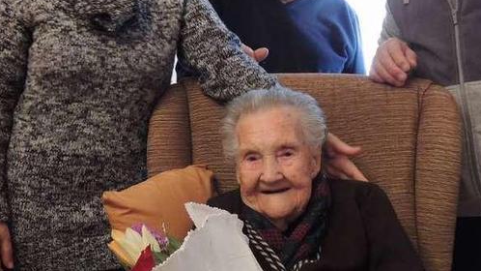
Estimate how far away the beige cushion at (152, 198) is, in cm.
120.7
